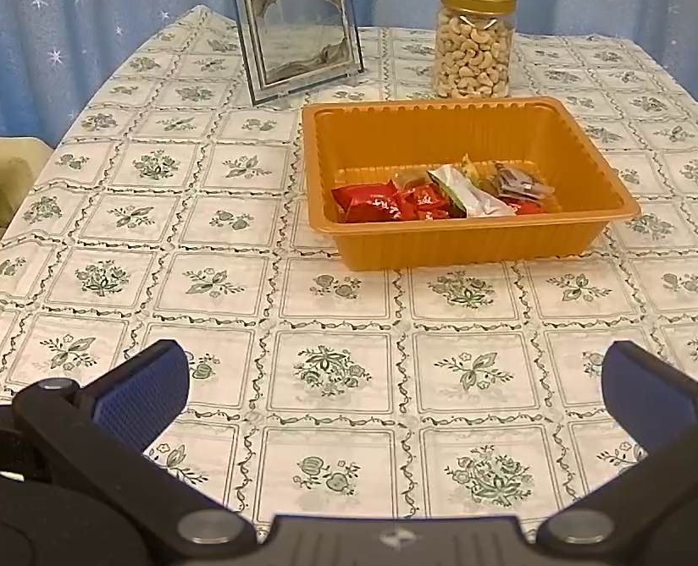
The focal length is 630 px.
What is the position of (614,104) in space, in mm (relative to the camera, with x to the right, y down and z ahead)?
(347, -228, 754)

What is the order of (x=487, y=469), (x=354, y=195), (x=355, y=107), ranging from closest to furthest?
(x=487, y=469) → (x=354, y=195) → (x=355, y=107)

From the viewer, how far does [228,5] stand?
967mm

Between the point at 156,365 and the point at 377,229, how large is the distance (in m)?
0.347

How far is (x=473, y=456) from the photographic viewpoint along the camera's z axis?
38.9cm

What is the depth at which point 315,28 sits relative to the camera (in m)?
0.734

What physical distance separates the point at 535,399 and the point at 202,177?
38.9cm

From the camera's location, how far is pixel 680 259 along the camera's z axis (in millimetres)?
526

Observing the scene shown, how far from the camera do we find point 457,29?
700 millimetres

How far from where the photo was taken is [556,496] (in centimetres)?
36.3

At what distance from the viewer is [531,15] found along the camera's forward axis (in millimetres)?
990

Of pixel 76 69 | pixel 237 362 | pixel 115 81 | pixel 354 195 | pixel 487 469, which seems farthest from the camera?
pixel 76 69

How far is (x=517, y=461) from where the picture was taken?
38.3 centimetres

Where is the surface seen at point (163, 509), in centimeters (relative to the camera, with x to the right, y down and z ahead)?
(-2.1, 2.6, 6.7)

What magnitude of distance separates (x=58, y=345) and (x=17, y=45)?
2.846 ft

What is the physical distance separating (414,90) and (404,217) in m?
0.296

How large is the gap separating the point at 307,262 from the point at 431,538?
0.472 meters

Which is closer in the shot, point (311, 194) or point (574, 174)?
point (311, 194)

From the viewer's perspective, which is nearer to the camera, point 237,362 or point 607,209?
point 237,362

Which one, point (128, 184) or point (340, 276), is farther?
point (128, 184)

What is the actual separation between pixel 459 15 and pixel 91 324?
530mm

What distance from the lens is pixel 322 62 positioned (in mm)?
753

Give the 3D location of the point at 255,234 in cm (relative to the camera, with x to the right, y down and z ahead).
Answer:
(-8.3, -4.2, 55.9)
